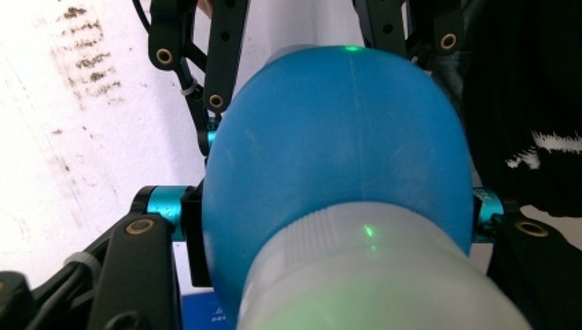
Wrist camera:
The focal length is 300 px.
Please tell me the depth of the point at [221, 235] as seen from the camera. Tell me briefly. Around 86 millimeters.
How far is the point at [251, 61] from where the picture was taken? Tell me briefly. Around 227 millimeters.
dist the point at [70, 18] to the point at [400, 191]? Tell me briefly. Estimated: 261 millimeters.
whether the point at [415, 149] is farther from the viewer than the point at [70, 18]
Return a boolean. false
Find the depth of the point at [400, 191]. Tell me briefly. Looks like 79 millimeters.
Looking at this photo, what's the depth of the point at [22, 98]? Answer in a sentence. Its depth is about 235 millimeters.
